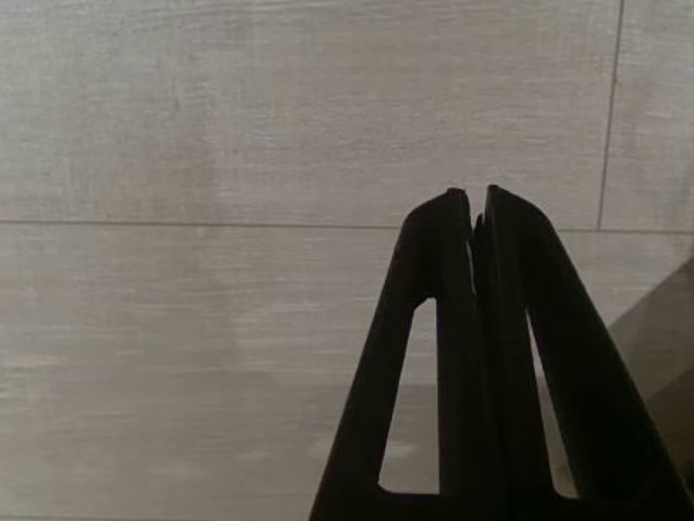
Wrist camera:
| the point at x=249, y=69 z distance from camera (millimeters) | 462 |
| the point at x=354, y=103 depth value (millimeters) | 465 |
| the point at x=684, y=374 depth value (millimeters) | 514 |
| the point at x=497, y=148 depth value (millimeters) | 469 |
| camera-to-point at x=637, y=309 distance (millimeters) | 501 |
